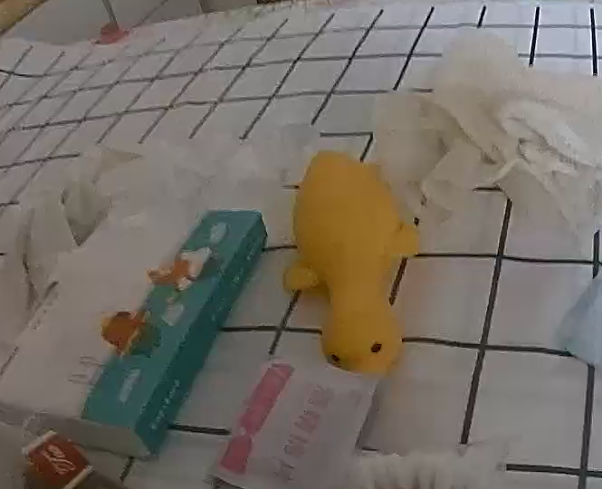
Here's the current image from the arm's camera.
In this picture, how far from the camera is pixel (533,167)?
26.6 cm
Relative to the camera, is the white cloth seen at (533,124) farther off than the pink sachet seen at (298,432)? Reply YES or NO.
YES
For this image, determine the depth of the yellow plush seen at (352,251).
24.7 cm
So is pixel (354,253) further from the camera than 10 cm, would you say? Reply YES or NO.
YES
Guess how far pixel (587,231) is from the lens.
25.9 cm
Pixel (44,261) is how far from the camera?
30.8 cm
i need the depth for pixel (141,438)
21.5 cm
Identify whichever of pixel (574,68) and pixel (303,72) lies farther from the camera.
pixel (303,72)
